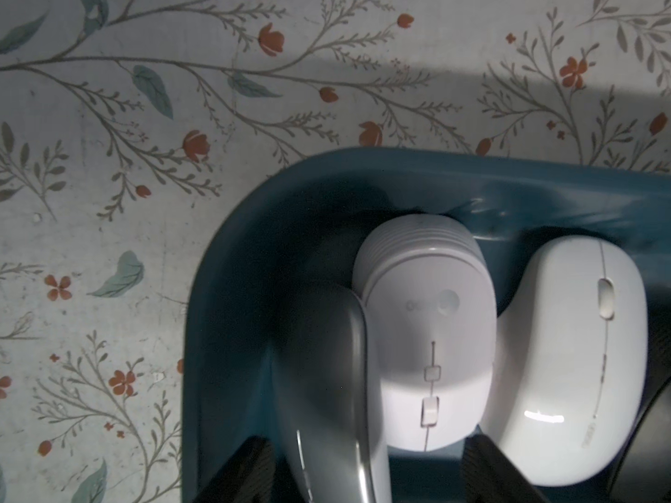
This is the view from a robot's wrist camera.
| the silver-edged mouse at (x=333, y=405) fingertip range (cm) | 1.6 |
